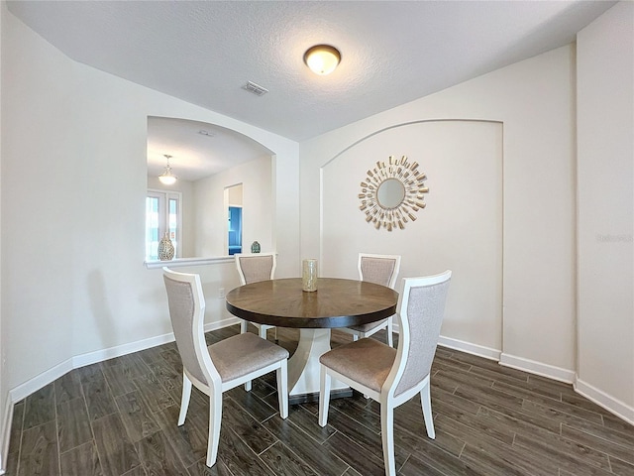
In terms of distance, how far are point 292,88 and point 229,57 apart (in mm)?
655

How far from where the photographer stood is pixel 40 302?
1.97 metres

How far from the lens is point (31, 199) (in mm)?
1910

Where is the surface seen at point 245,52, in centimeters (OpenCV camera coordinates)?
(-57, -147, 204)

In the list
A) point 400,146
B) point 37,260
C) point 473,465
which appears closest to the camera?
point 473,465

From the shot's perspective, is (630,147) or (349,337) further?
(349,337)

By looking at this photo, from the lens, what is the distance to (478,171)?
247 centimetres

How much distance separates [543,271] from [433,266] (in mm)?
884

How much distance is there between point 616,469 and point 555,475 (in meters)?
0.34

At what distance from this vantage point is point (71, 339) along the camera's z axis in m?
2.21

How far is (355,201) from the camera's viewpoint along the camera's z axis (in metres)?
3.42

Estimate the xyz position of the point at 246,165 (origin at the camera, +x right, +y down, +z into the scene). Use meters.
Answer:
(-1.40, -1.44, 5.11)

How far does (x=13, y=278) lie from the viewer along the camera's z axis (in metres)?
1.79

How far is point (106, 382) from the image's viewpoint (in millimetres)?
2006

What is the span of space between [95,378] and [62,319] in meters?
0.56

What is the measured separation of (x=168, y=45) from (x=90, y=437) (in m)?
2.66

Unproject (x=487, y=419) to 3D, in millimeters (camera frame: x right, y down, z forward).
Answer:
(1056, 1123, 1593)

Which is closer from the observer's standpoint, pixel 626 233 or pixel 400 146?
pixel 626 233

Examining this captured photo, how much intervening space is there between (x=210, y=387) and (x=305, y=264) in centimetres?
94

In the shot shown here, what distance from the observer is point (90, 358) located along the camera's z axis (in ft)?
7.52

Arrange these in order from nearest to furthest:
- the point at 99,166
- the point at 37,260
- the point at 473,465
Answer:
1. the point at 473,465
2. the point at 37,260
3. the point at 99,166

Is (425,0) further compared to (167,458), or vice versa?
(425,0)

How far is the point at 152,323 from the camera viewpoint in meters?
2.67
